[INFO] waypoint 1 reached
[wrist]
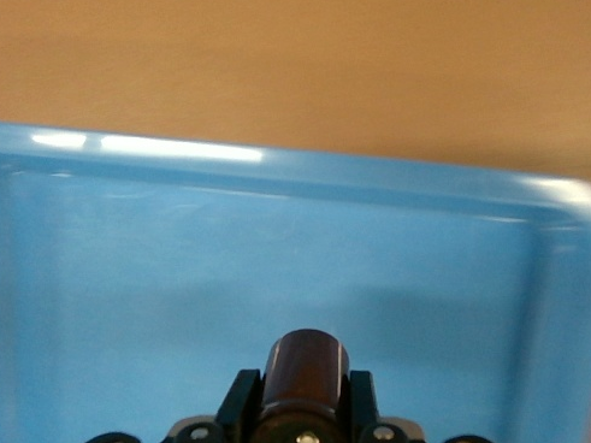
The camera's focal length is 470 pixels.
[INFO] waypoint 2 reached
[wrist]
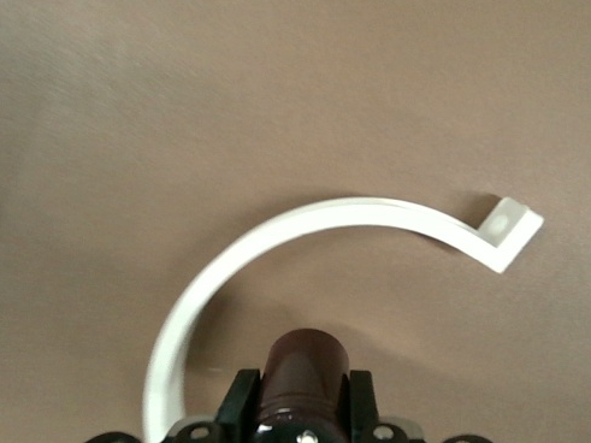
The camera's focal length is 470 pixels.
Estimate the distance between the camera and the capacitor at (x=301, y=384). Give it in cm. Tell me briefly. Maybe 12.7 cm.
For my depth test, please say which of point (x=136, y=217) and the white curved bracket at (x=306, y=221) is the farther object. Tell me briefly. That would be point (x=136, y=217).
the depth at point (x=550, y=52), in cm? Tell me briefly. The camera is 17.0 cm from point (x=550, y=52).
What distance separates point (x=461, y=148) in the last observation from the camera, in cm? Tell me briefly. Point (x=461, y=148) in the last observation sits about 17.5 cm away.
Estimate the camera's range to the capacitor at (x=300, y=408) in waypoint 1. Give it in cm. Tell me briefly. Looks like 12.2 cm.
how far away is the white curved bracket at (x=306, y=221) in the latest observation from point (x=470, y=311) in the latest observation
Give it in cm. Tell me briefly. That's roughly 8.0 cm.
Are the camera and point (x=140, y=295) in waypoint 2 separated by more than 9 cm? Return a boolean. true
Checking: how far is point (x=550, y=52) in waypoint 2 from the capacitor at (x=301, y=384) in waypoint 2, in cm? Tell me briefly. My estimate is 15.1 cm.
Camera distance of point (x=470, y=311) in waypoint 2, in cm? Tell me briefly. Close to 18.2 cm.
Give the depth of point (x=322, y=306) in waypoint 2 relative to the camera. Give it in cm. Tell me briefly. The camera is 18.3 cm from point (x=322, y=306) in waypoint 2.
